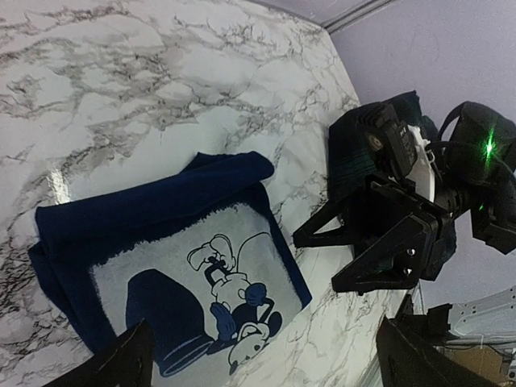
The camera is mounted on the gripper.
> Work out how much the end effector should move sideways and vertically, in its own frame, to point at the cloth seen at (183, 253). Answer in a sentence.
Aligning the claw with the cloth seen at (183, 253) in the tool frame takes 64 millimeters to the left and 38 millimeters down.
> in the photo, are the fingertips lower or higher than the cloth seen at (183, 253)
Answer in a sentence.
The fingertips are lower in the photo.
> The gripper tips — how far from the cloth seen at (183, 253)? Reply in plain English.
Straight-line range from the fingertips to the cloth seen at (183, 253): 130 millimeters.
